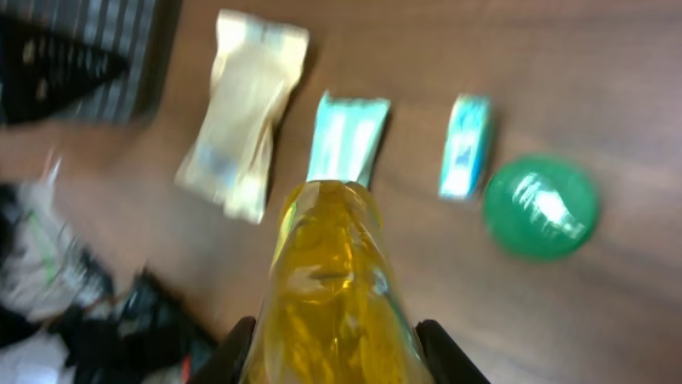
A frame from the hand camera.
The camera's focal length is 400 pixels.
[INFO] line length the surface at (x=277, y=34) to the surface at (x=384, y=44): 13 centimetres.
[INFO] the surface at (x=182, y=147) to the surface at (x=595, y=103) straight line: 52 centimetres.
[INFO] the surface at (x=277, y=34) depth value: 45 centimetres.
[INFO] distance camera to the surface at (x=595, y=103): 29 centimetres.
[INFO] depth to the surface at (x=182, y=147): 59 centimetres.
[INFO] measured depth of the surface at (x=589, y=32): 29 centimetres.
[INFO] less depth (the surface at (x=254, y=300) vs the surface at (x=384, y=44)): The surface at (x=384, y=44).
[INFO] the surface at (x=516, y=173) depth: 24 centimetres.
